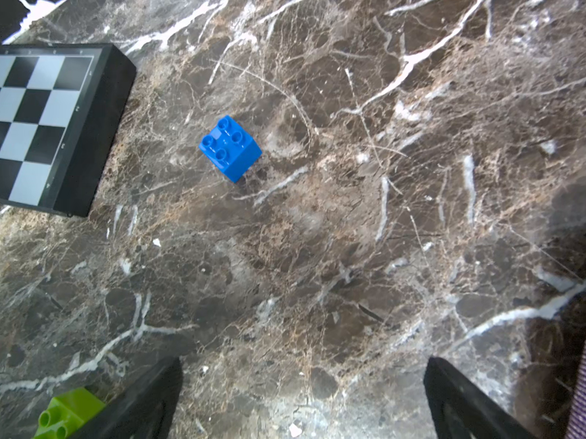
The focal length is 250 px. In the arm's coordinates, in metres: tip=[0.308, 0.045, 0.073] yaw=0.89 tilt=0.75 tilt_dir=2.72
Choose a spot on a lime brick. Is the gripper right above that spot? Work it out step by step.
Lime brick: pixel (68, 414)
Going straight down, the gripper lands at: (326, 338)
Gap right in the picture ≈ -0.166 m
Gap up in the picture ≈ -0.047 m
Picture right, in the arm's axes = (cos(yaw), sin(yaw)) = (cos(0.89), sin(0.89)) = (0.629, 0.777)
Picture up, in the arm's axes = (-sin(yaw), cos(yaw)) = (-0.777, 0.629)
Move = gap right × picture right + gap up × picture up = -0.166 × (0.629, 0.777) + (-0.047) × (-0.777, 0.629) = (-0.068, -0.159) m
Target = tip + move = (0.308, 0.045) + (-0.068, -0.159) = (0.240, -0.114) m
Length of the move = √((-0.068)² + (-0.159)²) = 0.173 m
Lined up (within 0.02 m)? 0.173 ≥ 0.02, so no
